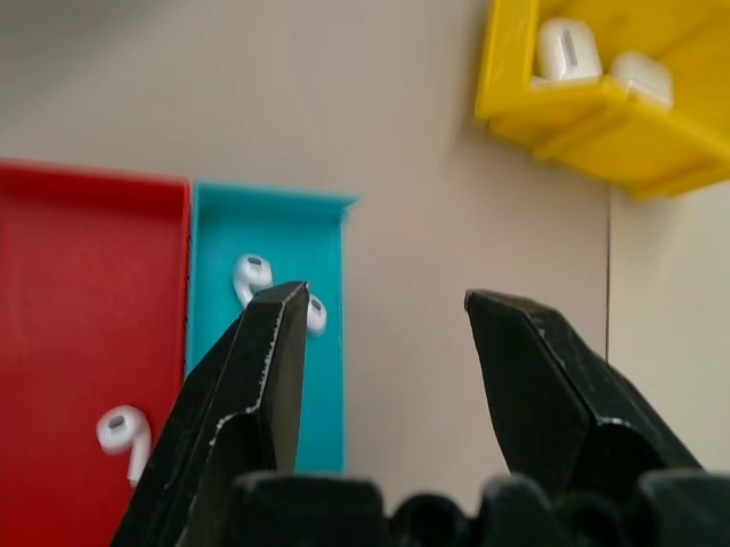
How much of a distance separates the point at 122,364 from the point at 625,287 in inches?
11.67

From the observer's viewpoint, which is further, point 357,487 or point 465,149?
point 465,149

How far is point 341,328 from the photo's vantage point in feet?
0.722

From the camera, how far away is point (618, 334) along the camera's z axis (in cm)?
28.8

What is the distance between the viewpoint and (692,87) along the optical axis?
300 millimetres

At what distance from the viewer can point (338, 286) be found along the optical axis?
222 mm

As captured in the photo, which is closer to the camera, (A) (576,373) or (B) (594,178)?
(A) (576,373)

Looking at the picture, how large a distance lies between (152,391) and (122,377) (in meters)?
0.013

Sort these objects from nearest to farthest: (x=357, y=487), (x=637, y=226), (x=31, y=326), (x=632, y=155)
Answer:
(x=357, y=487), (x=31, y=326), (x=632, y=155), (x=637, y=226)

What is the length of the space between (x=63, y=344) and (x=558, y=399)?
0.609 feet

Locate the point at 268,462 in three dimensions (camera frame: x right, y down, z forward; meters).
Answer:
(-0.013, 0.027, 0.063)

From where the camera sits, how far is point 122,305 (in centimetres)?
18.8

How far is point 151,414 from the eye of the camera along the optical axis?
18.5 centimetres

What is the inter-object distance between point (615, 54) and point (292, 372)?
34.4 centimetres

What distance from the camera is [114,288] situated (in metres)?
0.188

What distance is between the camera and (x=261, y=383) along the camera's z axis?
0.206 feet

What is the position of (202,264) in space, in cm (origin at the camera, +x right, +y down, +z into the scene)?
(-6.9, -0.3, 20.0)

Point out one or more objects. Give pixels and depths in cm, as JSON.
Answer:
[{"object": "earbuds", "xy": [254, 274], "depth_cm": 20.0}]
